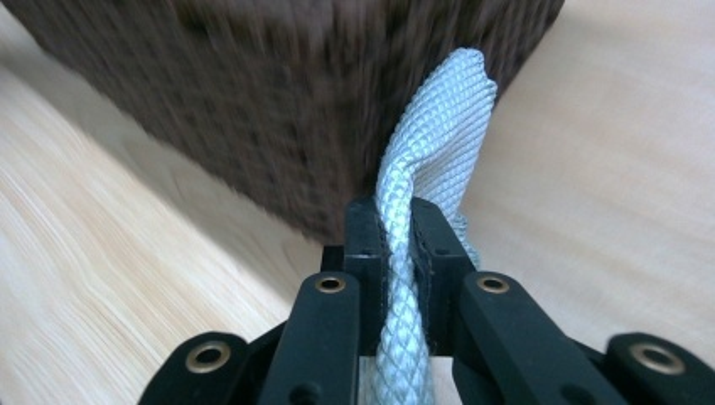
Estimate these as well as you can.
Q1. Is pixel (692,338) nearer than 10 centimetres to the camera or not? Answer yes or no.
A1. No

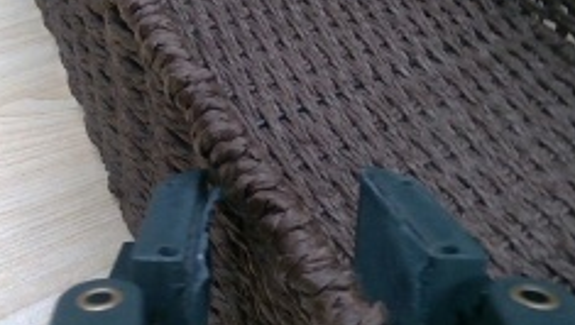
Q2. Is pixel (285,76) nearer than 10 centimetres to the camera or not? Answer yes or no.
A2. No

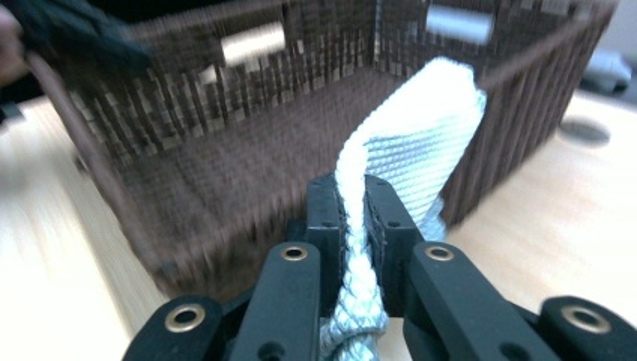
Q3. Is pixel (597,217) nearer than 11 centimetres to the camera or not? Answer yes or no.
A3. No

